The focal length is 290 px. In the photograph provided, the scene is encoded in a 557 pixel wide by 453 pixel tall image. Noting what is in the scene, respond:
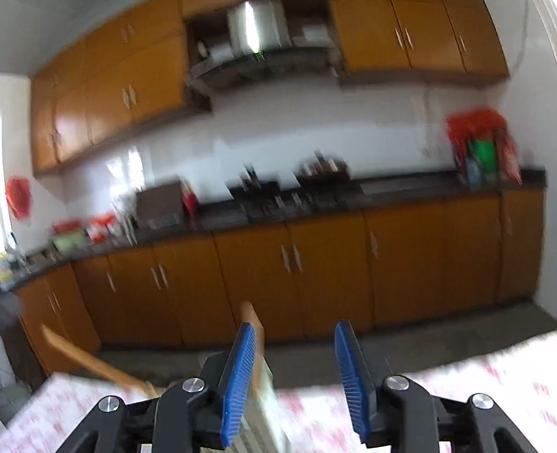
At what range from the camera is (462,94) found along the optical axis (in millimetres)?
1626

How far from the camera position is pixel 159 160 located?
79.13 inches

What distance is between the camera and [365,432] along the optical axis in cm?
5.9

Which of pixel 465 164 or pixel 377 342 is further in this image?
pixel 465 164

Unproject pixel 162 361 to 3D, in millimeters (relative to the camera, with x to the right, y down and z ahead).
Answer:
(-739, 821, 1560)

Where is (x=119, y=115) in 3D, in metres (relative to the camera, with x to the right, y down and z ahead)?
(-1.044, -0.749, 1.592)

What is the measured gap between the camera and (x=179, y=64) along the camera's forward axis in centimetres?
148.4

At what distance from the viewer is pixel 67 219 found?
2197 millimetres

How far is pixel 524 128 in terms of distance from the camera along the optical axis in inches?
48.75

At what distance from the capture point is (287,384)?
4.029 feet

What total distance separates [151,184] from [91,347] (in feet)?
4.222

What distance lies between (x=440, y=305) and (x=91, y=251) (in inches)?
85.81

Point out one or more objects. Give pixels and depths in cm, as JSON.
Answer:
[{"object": "holder", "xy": [264, 426], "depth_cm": 24.9}]

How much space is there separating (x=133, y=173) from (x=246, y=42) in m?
1.300

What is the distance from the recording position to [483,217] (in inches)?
48.99

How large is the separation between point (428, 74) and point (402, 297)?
1.343 m

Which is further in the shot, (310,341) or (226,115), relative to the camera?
(226,115)
